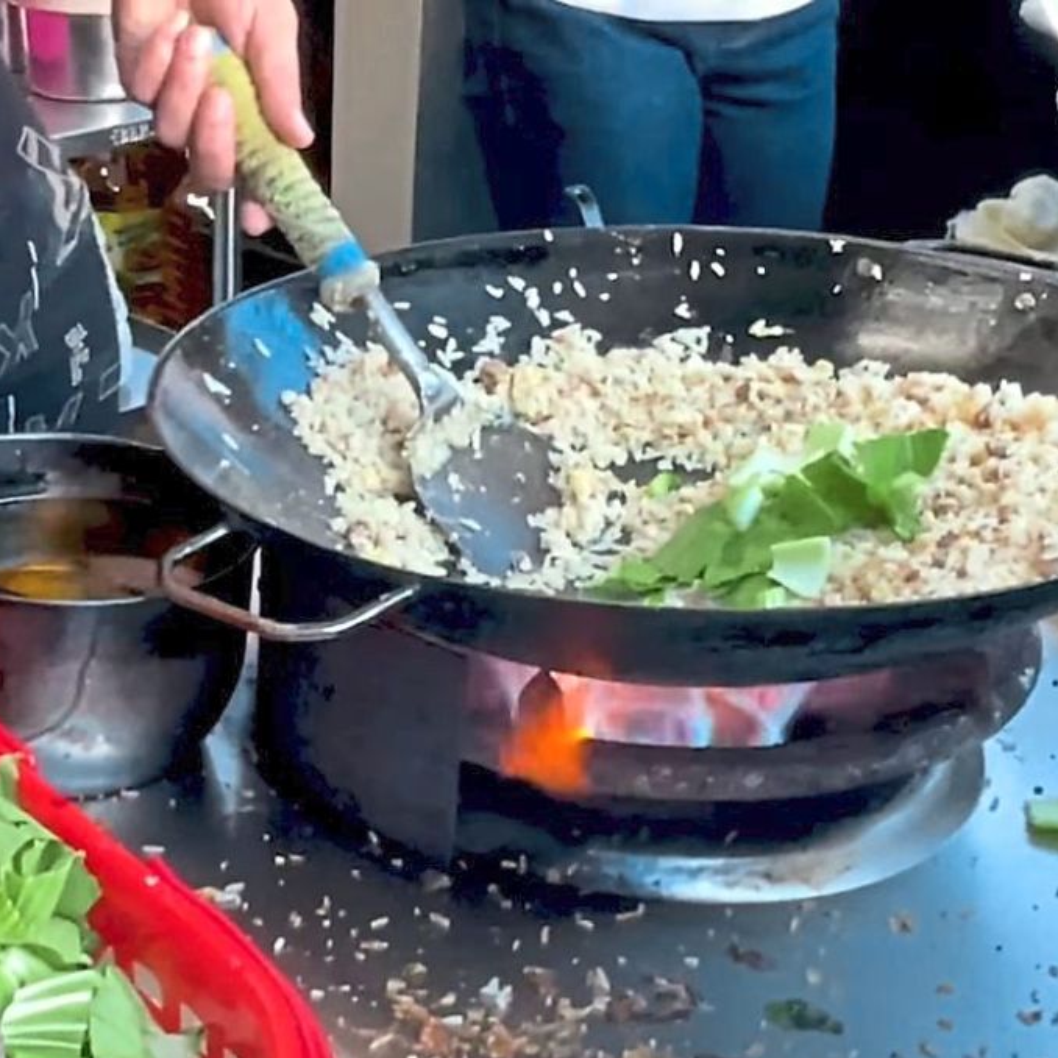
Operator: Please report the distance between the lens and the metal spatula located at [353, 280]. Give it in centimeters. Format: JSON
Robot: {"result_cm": 189.8}
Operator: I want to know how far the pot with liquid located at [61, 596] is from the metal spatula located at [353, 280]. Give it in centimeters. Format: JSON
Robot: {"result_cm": 26.7}
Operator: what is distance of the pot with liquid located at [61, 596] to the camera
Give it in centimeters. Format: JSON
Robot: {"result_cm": 184.5}
